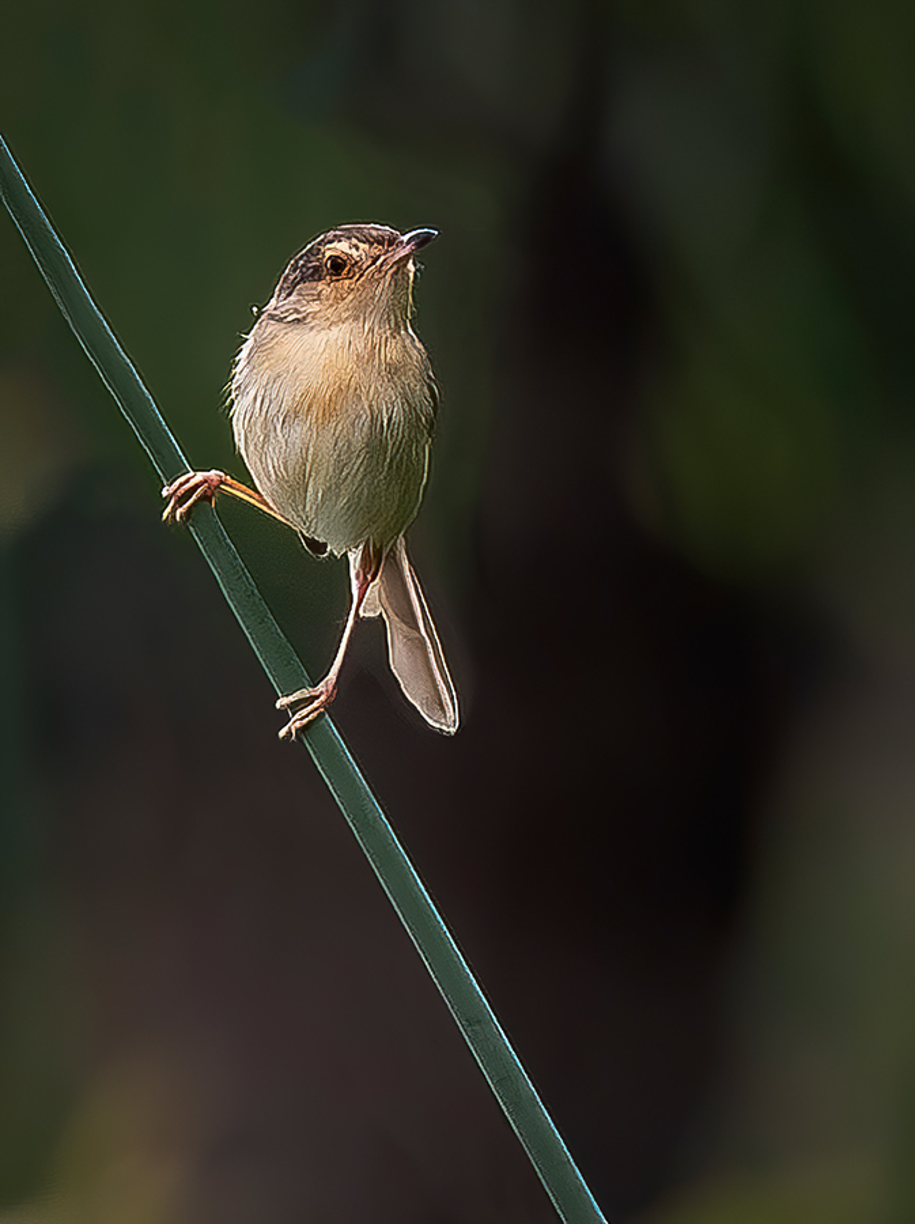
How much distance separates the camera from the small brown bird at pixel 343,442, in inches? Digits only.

15.3

